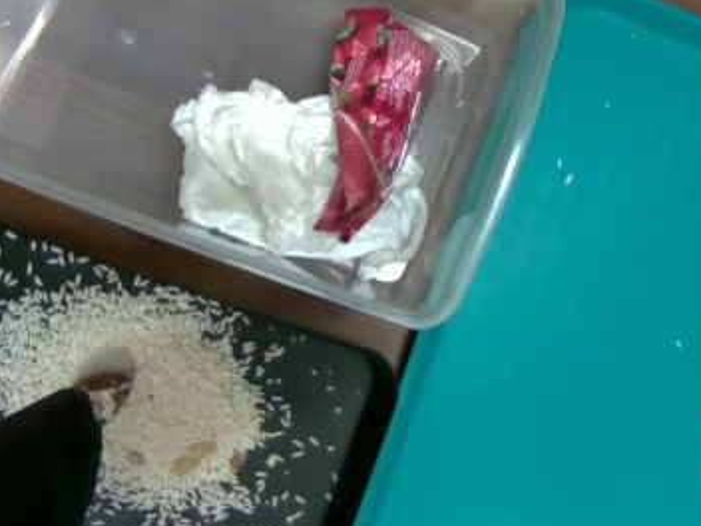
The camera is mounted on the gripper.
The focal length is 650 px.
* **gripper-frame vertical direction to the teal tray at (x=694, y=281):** Down
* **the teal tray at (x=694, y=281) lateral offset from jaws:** Right by 0.184 m
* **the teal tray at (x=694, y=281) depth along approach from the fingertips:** 0.282 m
